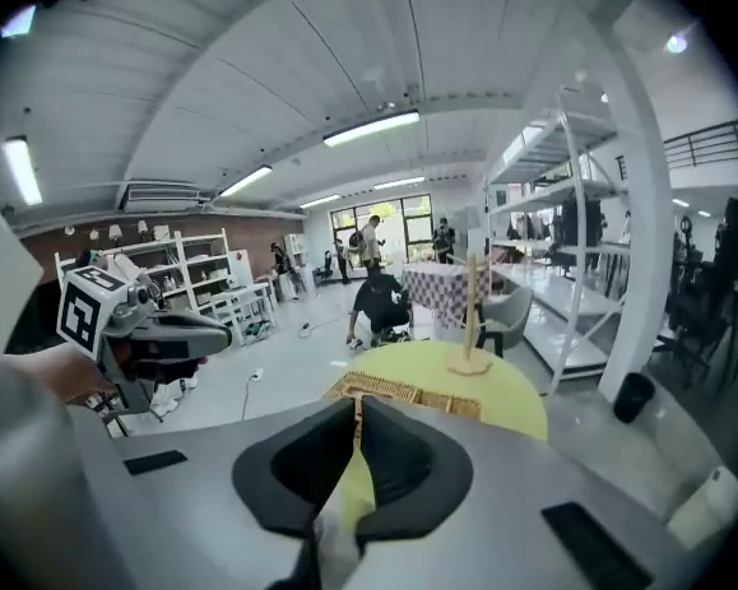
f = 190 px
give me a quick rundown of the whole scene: It's a wide fisheye view of a bright workshop-like room with white shelving, long ceiling lights and big windows at the back. A round yellow table with a wooden post stand and woven items sits just ahead, with a checkered cloth on a table behind it. Someone in dark clothes is crouching on the floor and a few other people are standing further back.
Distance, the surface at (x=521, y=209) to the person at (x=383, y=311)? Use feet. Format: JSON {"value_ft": 7.3}
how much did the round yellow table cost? Can't tell from the photo.
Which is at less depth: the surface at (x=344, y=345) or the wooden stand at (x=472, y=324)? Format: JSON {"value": "wooden stand at (x=472, y=324)"}
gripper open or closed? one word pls Closed
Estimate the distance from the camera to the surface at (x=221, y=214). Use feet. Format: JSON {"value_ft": 12.3}
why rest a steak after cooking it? Resting lets the juices settle back into the meat, so less runs out when you slice it.
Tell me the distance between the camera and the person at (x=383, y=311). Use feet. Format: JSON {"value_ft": 7.1}
